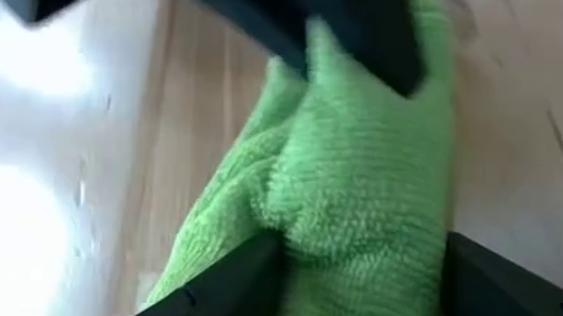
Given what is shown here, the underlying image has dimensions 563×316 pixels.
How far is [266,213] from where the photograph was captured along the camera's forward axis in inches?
3.98

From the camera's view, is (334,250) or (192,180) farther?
(192,180)

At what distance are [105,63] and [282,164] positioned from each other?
0.085m

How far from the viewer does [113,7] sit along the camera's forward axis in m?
0.165

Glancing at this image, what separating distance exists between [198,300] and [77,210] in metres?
0.085

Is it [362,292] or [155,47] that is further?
[155,47]

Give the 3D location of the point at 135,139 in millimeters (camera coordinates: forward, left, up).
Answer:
(142, 42, 5)

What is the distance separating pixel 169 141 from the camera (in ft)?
0.448

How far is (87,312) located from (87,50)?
0.282ft

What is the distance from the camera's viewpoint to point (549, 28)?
0.346ft

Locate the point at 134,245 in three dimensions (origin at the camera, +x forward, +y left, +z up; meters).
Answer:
(0.129, 0.039, -0.024)

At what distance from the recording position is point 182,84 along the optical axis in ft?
0.465

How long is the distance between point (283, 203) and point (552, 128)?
61mm

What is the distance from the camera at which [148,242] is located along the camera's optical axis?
0.127 m

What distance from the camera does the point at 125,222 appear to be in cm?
13.3

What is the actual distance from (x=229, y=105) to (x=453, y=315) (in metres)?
0.079

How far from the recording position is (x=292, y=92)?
11.4 cm

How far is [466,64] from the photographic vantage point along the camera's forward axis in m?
0.112

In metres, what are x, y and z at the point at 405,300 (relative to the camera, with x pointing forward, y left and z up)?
(0.090, -0.025, -0.028)

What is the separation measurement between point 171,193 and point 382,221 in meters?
0.062

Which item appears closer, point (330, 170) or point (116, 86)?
point (330, 170)
